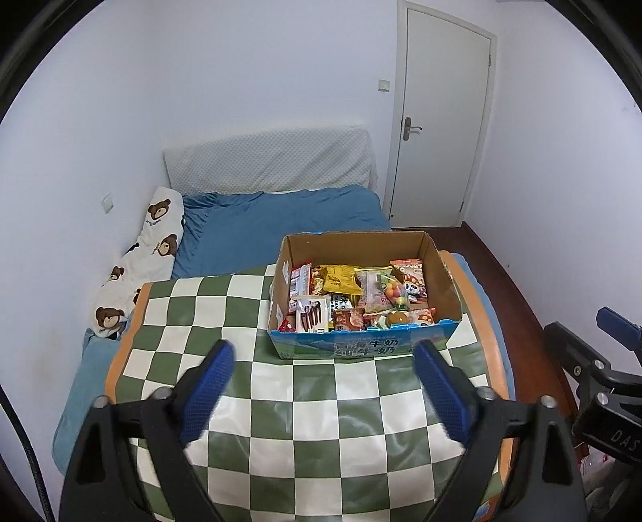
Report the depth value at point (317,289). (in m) Looks like 0.518 meters.
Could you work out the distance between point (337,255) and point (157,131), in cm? It's about 169.3 centimeters.
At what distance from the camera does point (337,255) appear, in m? It's about 0.578 meters away.
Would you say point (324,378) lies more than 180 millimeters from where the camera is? yep
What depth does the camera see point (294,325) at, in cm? Around 49.8 centimeters.
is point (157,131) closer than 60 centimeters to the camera nope
